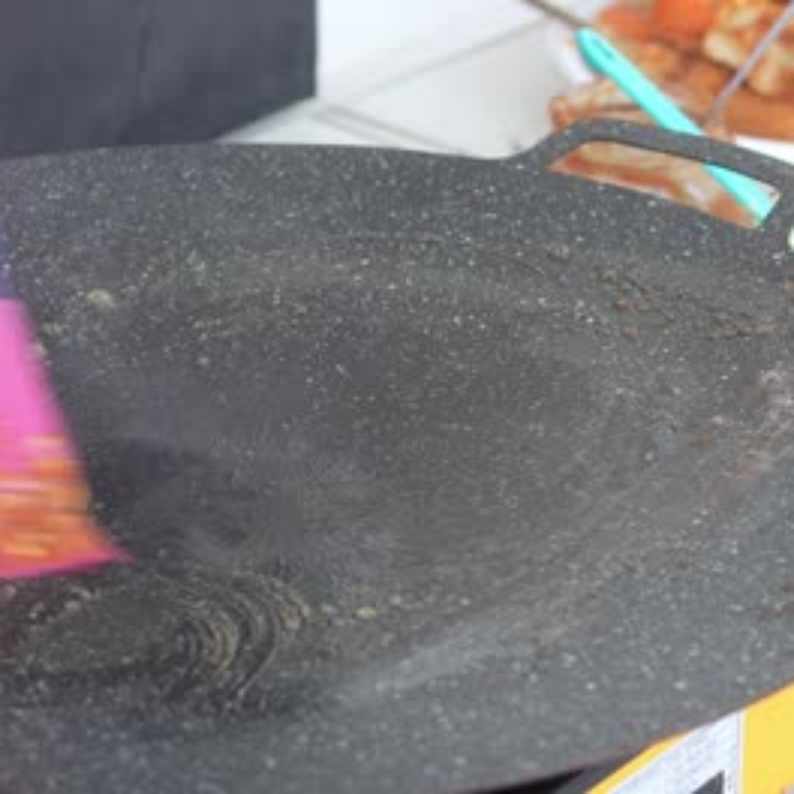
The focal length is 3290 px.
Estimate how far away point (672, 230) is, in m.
1.063
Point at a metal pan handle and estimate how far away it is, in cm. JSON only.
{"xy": [693, 151], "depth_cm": 106.6}
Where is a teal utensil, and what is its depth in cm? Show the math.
Position in the image: (663, 112)
Edge pixels: (575, 31), (768, 212)
Size in the image = sqrt((768 - 575)**2 + (212 - 31)**2) = 265 px
True size ~ 10.0 cm
Distance = focal length * true size / size in the image = 3290 * 10.0 / 265 = 124.2 cm
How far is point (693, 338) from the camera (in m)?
1.016
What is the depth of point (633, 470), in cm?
96.7
